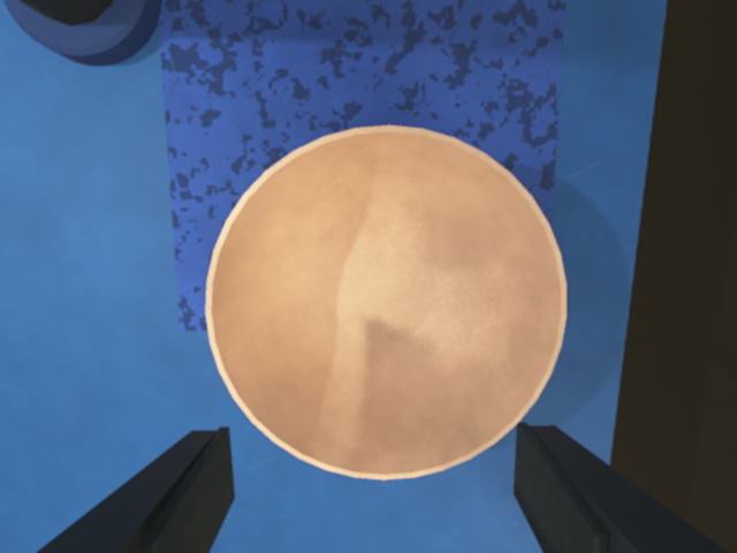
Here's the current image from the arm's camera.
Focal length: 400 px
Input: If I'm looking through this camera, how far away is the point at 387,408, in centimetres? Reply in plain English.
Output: The point at 387,408 has a depth from the camera of 26.1 cm.
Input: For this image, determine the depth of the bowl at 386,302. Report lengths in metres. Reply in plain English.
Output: From the viewpoint of this photo, the bowl at 386,302 is 0.279 m away.
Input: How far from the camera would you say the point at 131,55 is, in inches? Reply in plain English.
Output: From where the picture was taken, the point at 131,55 is about 10.2 in away.
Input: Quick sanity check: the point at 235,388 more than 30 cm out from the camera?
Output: No.
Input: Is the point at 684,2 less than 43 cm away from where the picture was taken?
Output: No.
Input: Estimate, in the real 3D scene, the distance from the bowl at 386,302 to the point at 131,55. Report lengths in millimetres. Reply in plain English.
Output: Measured in 3D, the distance from the bowl at 386,302 to the point at 131,55 is 233 mm.
